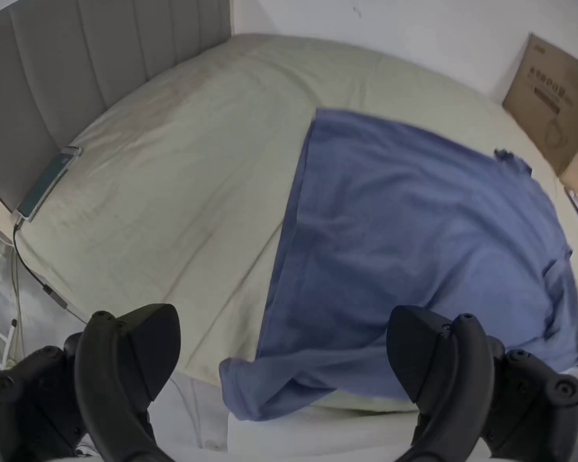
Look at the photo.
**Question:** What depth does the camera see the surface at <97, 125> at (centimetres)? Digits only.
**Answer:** 32.6

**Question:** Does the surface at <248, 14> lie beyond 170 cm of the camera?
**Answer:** No

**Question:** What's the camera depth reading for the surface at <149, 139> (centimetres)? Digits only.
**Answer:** 30.4

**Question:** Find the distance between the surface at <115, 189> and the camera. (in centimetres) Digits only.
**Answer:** 24.8

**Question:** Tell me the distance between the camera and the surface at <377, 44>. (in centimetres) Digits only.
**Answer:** 73.8

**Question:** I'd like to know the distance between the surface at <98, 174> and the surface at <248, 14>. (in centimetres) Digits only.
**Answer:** 105.1

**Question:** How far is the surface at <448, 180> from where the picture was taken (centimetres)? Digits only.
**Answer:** 29.7

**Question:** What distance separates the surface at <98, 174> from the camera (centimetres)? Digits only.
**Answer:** 25.9

